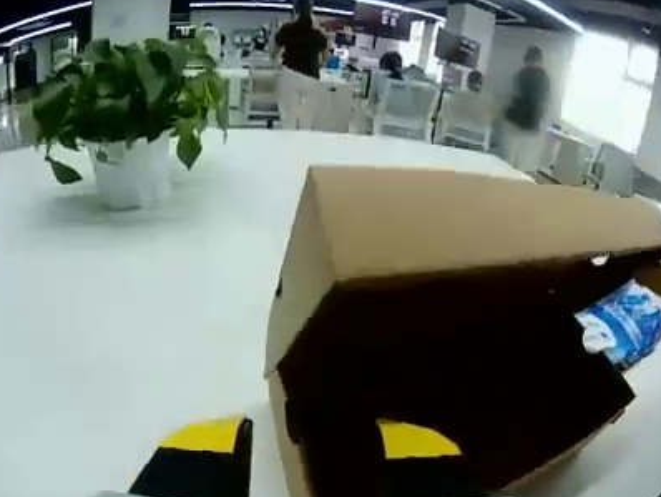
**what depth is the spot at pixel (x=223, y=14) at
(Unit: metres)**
5.16 m.

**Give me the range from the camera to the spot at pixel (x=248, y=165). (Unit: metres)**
0.76 m.

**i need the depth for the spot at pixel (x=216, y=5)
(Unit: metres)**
5.04 m.

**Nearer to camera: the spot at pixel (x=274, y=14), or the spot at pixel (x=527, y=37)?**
The spot at pixel (x=527, y=37).

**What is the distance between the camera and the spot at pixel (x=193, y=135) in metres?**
0.47 m.

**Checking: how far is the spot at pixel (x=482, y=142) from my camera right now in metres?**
3.12 m.

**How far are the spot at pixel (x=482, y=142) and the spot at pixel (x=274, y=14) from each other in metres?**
4.68 m.

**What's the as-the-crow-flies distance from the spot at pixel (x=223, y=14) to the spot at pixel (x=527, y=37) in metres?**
5.36 m.

